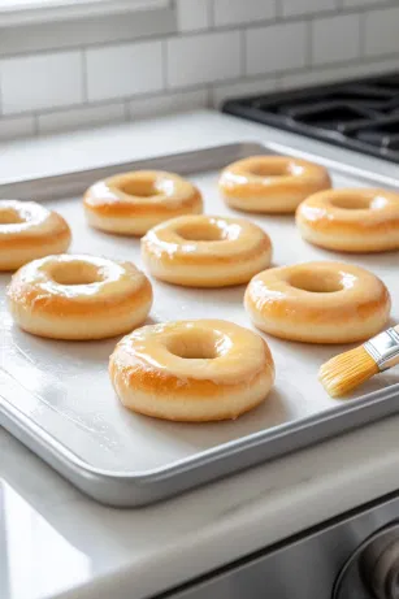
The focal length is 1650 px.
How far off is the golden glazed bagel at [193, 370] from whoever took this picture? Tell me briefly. 94.5 centimetres, roughly.
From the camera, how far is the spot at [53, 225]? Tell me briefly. It's roughly 116.0 centimetres from the lens.
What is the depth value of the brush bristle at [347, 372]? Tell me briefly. Estimated at 97.0 centimetres.
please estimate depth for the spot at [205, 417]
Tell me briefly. 93.9 centimetres or so.
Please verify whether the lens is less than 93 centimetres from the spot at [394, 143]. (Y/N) N
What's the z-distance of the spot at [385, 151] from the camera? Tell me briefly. 134.6 centimetres.
